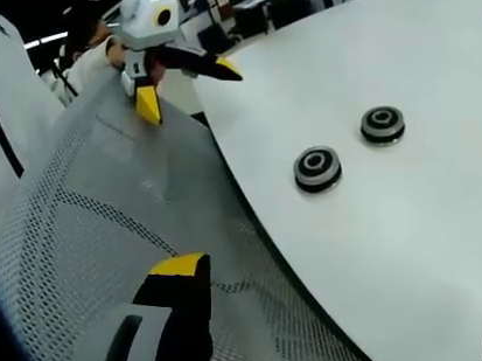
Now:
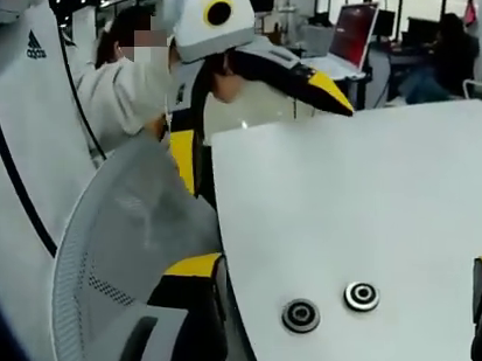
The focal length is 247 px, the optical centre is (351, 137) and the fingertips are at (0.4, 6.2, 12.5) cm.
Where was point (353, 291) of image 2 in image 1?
[369, 118]
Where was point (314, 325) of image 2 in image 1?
[333, 173]
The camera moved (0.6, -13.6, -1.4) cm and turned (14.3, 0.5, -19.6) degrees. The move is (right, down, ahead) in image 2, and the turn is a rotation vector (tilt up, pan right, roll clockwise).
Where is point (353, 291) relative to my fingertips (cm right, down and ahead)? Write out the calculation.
In image 1: (369, 118)
Lens distortion: too large to triangulate
Estimated depth ≈ 25.6 cm
Right of the camera ≈ 0.2 cm
Down from the camera ≈ 18.5 cm
From the fingertips = (right, down, depth) − fingertips = (0.2, 18.5, 25.6) − (0.4, 6.2, 12.5) = (-0.2, 12.3, 13.1) cm
Between the fingers? no
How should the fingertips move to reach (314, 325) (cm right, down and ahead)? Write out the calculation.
In image 1: (333, 173)
Lens distortion: too large to triangulate
Estimated depth ≈ 21.3 cm
Right of the camera ≈ -4.0 cm
Down from the camera ≈ 20.7 cm
From the fingertips = (right, down, depth) − fingertips = (-4.0, 20.7, 21.3) − (0.4, 6.2, 12.5) = (-4.4, 14.5, 8.8) cm
Between the fingers? no
